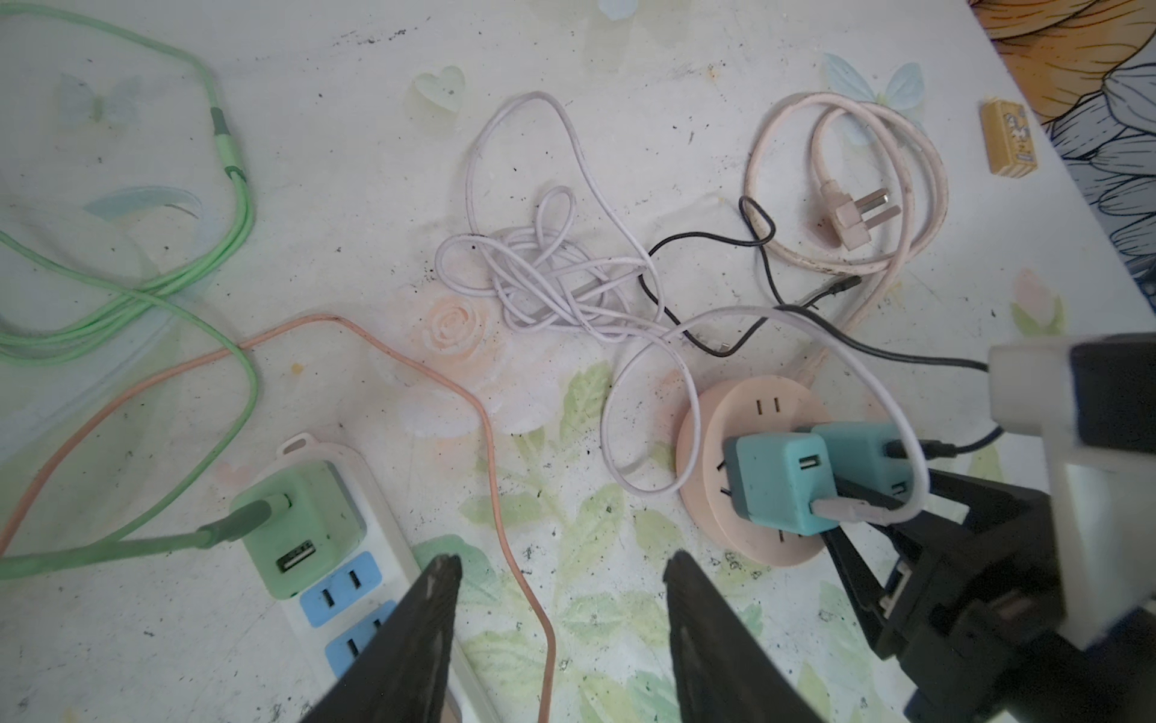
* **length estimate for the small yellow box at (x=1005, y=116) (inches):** 2.6
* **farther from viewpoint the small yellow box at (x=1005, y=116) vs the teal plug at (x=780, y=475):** small yellow box
